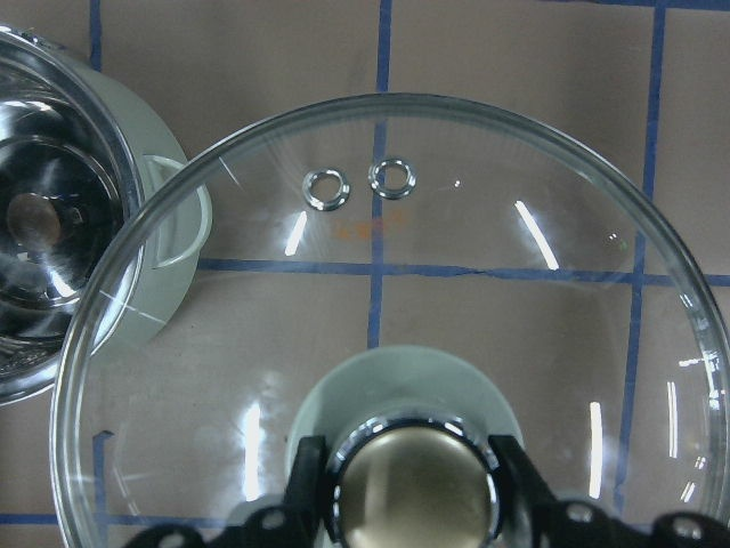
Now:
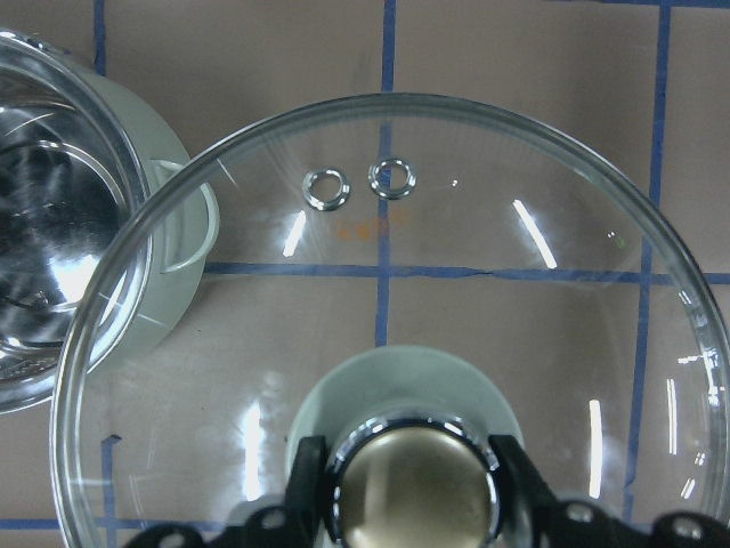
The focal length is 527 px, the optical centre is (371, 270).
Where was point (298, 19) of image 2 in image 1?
[294, 17]
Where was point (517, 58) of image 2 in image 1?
[512, 58]
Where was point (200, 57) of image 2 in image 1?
[195, 54]
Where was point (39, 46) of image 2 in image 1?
[34, 40]
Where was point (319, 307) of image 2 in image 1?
[313, 305]
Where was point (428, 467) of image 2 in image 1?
moved
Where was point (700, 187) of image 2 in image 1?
[693, 189]
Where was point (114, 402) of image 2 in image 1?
[106, 398]
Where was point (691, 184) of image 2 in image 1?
[684, 185]
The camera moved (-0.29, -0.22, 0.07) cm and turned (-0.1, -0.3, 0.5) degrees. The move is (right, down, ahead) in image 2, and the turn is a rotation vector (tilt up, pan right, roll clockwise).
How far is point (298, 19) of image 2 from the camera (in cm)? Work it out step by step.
In image 1: (294, 17)
Lens distortion: small
Without the rotation = (294, 17) rotated by (0.1, 0.3, -0.5) degrees = (295, 17)
Parallax in x = 295 - 298 = -3 px, too small to triangulate
Estimated depth ≈ 44.0 cm
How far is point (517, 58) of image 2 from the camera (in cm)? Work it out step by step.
In image 1: (512, 58)
Lens distortion: small
Without the rotation = (512, 58) rotated by (0.1, 0.3, -0.5) degrees = (513, 55)
Parallax in x = 513 - 517 = -4 px, too small to triangulate
Estimated depth ≈ 44.6 cm
